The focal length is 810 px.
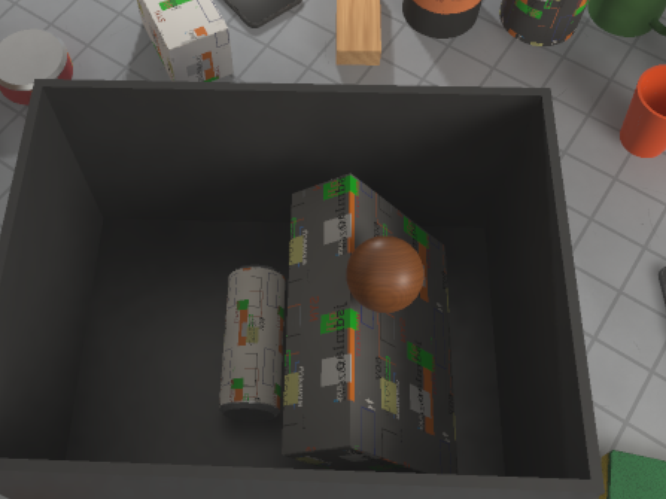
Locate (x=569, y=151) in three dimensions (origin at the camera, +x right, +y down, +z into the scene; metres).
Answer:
(0.248, -0.104, 0.870)

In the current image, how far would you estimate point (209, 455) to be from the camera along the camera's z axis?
2.340 ft

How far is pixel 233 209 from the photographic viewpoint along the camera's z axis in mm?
793

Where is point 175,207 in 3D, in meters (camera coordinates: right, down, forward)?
(-0.156, -0.041, 0.791)

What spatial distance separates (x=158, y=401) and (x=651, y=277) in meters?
0.486

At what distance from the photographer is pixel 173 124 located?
0.663 meters

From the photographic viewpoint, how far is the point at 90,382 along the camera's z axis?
0.738 meters

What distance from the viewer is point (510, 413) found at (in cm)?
70.2

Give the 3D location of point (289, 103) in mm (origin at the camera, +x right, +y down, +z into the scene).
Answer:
(-35, -115, 637)

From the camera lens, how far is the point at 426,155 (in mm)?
704

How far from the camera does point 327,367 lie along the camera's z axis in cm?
59.6

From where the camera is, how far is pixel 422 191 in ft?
2.490

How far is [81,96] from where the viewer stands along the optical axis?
62.9 cm
